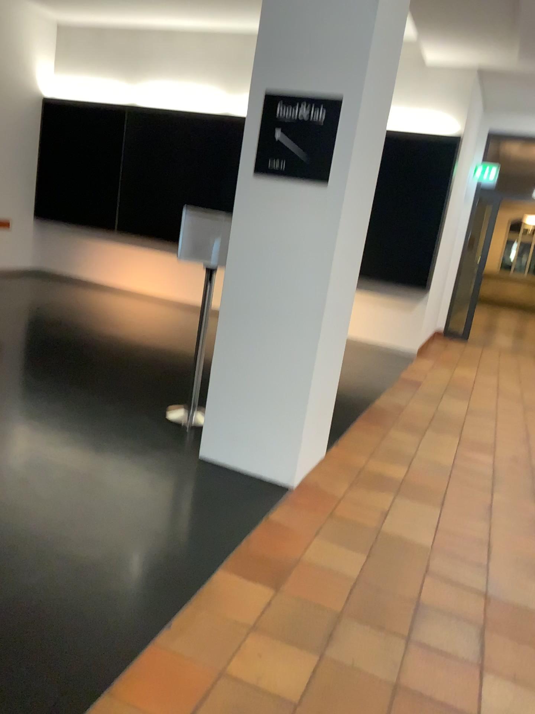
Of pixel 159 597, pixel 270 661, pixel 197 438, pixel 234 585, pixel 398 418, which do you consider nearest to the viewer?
pixel 270 661

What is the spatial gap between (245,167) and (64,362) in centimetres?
223

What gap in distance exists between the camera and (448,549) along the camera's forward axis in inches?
105

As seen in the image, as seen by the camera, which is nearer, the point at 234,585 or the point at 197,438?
the point at 234,585

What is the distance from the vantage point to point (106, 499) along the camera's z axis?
2.64 meters

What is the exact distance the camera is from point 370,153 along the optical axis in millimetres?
3139

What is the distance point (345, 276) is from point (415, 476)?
4.09 feet

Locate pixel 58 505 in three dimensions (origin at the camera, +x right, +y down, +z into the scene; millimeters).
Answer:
(-890, 665, 2541)

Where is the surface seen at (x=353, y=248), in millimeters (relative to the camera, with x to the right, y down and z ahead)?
(466, -538, 3170)

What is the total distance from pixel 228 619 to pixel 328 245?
175 cm

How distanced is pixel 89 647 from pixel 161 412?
2092 millimetres

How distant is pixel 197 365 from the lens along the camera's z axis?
393 centimetres

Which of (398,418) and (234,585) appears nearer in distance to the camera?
(234,585)

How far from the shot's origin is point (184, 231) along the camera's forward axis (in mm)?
3814

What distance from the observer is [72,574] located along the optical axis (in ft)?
6.88

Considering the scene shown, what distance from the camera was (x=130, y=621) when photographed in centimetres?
192

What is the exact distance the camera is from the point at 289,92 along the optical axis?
2.88 meters

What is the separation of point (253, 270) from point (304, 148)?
2.15ft

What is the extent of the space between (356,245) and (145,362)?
2214 mm

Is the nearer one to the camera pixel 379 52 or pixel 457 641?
pixel 457 641

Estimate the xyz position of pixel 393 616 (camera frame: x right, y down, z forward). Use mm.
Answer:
(456, 964, 2145)

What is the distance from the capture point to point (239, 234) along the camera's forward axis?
3.10 meters

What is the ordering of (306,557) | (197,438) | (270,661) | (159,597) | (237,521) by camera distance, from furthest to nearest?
(197,438) → (237,521) → (306,557) → (159,597) → (270,661)
